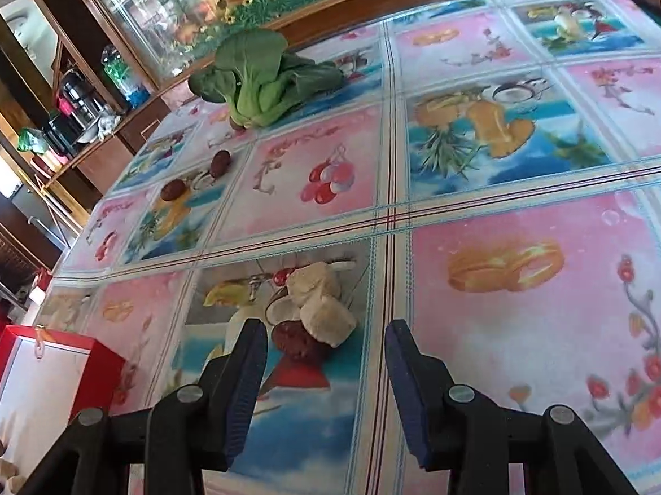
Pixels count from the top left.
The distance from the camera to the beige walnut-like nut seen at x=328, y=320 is 0.145 m.
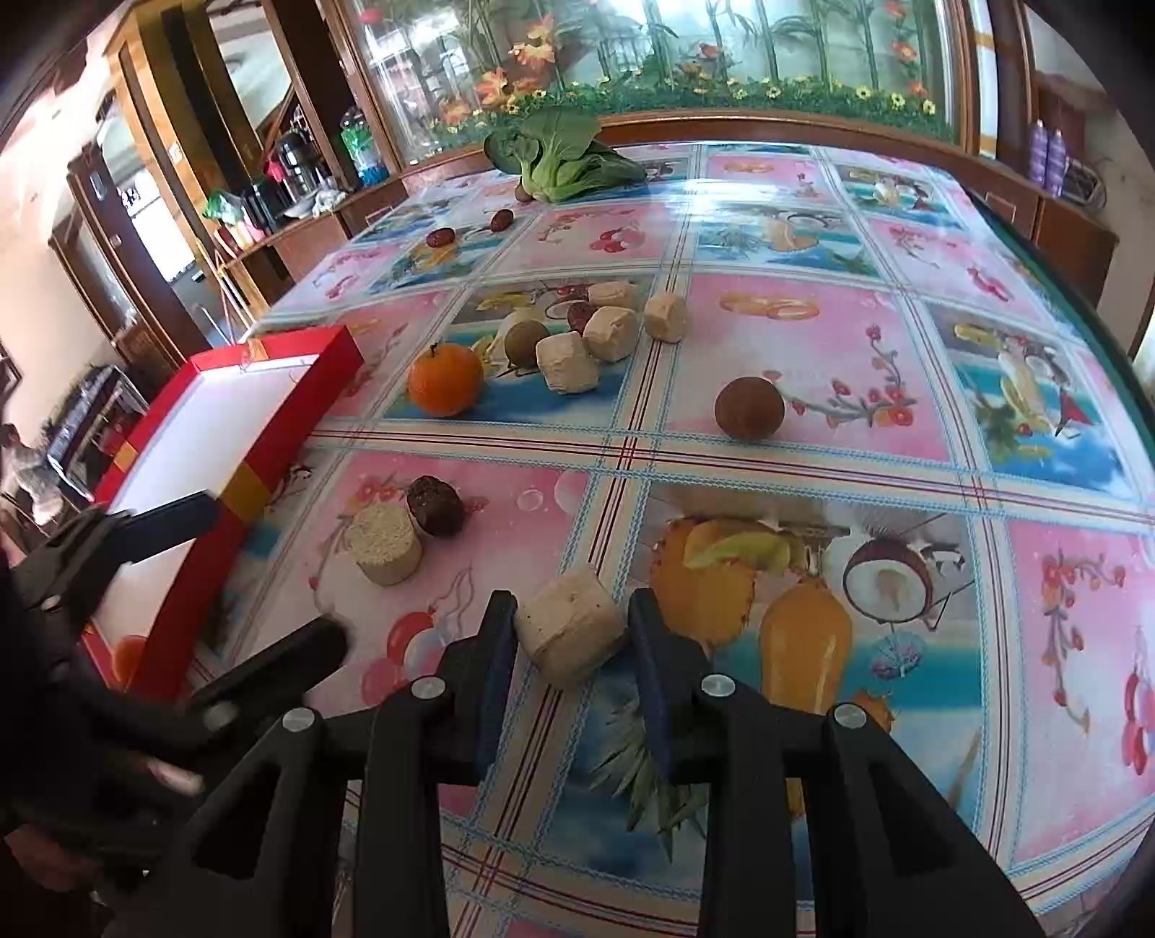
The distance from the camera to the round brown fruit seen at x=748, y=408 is 0.145 m.
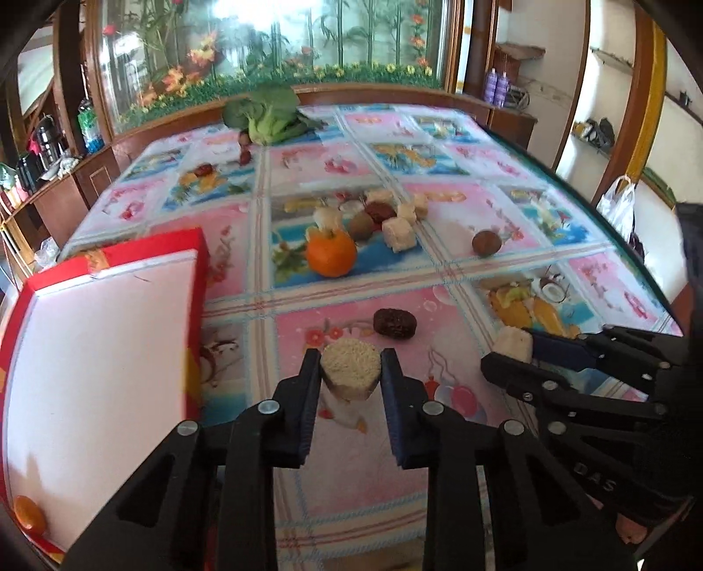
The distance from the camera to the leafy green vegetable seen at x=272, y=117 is 0.346 m.
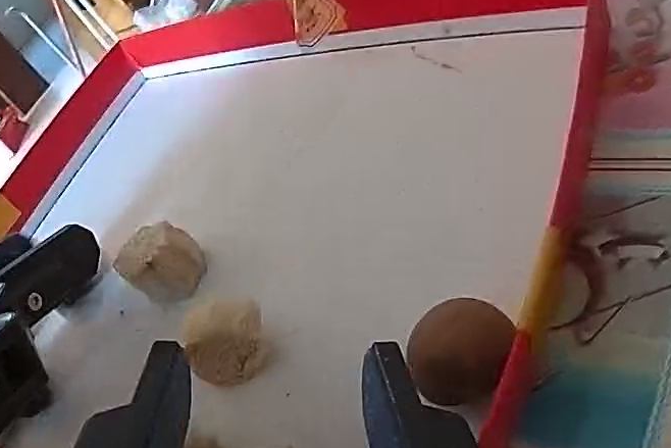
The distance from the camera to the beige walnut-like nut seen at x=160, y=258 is 0.202 m.
